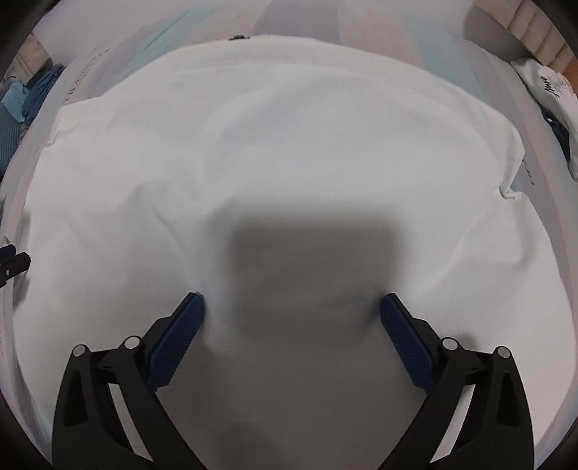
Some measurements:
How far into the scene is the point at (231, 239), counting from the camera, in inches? 4.7 in
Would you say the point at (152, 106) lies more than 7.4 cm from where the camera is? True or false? true
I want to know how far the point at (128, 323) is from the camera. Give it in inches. 3.8 in
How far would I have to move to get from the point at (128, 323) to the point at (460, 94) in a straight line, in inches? 17.0 in
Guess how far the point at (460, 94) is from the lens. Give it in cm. 20.2 cm
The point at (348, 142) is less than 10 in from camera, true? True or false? true
